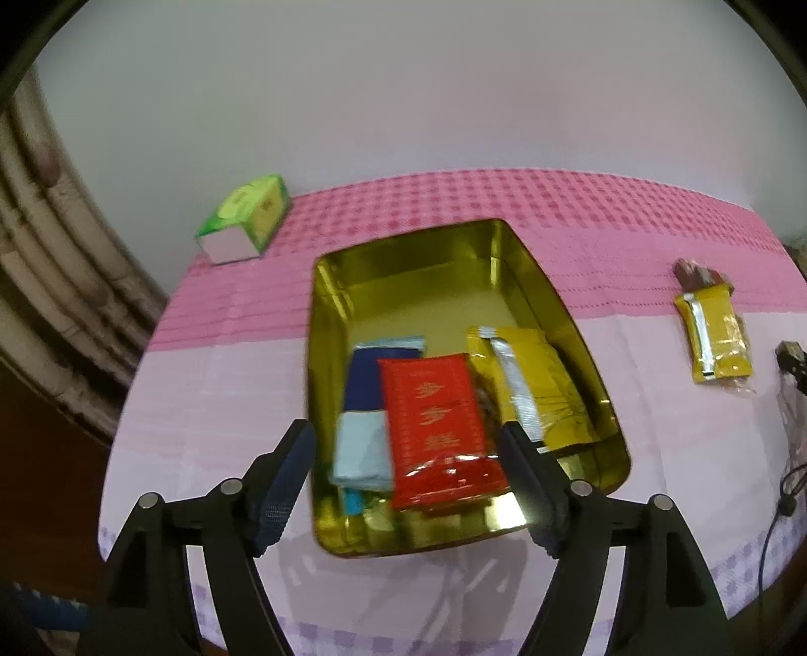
To correct an aim that landed on the yellow packet at pixel (519, 370) when the green packet at pixel (250, 215) was the target, which way in the image should it move, left or right? left
Suppose the camera were aimed squarely at the red snack packet at pixel (441, 458). Which way, left or right, should it pan to center the green packet at pixel (250, 215)? left
If a portrait-mode effect kept the foreground crisp and blurred the background, which of the green packet at pixel (250, 215) or the red snack packet at pixel (441, 458) would end up sharper? the red snack packet
If the screen darkens row by row starting at the bottom, which of the yellow packet at pixel (519, 370) or the green packet at pixel (250, 215) goes dark first? the yellow packet
If this photo were rotated 180 degrees, which would then sit nearer the top edge, the green packet at pixel (250, 215) or the yellow packet at pixel (519, 370)? the yellow packet
